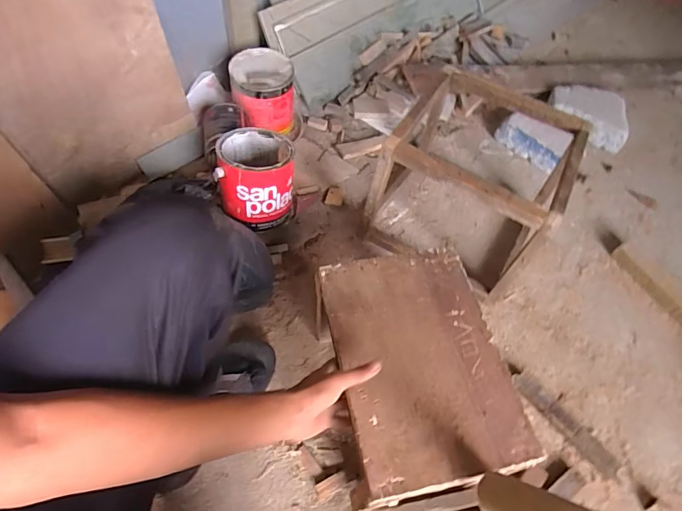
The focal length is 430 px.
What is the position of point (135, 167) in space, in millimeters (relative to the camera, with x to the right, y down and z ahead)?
(-459, -198, 967)

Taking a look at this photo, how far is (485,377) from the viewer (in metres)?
0.58

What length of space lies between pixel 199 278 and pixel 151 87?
67.5 cm

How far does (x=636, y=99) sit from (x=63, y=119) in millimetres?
1555

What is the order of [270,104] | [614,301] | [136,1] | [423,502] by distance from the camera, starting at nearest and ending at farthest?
[423,502] < [136,1] < [614,301] < [270,104]

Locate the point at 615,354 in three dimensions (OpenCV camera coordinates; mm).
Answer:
(544, 196, 855)

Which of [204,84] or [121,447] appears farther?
[204,84]

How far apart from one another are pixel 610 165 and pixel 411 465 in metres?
1.03

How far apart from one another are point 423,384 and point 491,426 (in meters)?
0.10

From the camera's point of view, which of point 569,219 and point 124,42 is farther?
point 569,219

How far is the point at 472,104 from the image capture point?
1.25m

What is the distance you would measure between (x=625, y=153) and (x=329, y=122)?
82.0 centimetres

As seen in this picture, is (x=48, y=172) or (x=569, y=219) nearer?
(x=48, y=172)

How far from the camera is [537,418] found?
766 millimetres

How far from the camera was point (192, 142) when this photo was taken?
103.5 cm

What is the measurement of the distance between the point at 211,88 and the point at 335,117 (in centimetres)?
33.2

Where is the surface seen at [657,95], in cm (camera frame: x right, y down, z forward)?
(100.9, -51.0, 137.4)

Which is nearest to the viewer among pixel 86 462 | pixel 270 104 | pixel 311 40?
pixel 86 462

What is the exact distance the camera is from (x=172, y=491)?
0.69 metres

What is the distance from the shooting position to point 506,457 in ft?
1.72

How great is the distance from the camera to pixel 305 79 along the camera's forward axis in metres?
1.14

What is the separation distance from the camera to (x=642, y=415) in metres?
0.78

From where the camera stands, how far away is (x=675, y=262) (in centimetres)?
97.1
